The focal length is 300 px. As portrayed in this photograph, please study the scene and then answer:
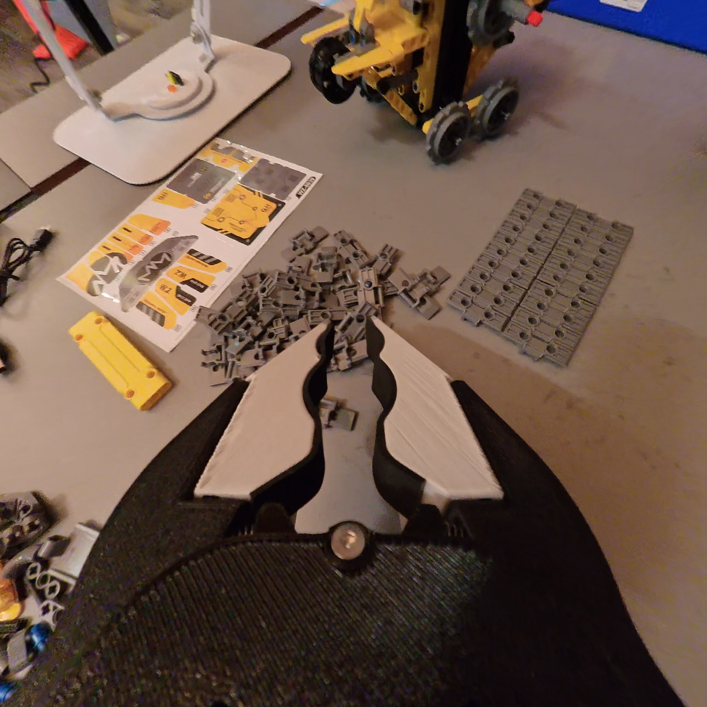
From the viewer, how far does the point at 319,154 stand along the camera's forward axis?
268 millimetres

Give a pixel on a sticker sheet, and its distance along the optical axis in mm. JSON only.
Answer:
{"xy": [183, 237], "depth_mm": 243}

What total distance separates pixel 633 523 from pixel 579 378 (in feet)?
0.242

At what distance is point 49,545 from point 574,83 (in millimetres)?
516

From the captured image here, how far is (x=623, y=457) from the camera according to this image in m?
0.155

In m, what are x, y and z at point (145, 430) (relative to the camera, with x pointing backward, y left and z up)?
(-0.183, 0.128, -0.047)

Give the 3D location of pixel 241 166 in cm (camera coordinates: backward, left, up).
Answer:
(-27.1, 10.2, 17.1)

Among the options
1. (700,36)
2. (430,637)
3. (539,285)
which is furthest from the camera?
(700,36)

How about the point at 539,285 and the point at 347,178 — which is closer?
the point at 539,285

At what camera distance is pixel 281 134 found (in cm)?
28.4

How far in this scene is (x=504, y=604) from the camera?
0.147 ft

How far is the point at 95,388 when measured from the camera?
0.197m

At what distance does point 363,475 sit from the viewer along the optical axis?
0.534 ft

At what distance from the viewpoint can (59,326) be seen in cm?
21.8

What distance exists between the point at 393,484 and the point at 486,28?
0.881ft

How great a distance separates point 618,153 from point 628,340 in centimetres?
17.0

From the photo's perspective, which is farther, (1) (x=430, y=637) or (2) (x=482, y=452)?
(2) (x=482, y=452)

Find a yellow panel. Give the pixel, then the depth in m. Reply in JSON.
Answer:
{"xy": [118, 359], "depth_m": 0.193}

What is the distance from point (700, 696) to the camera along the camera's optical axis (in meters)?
0.120
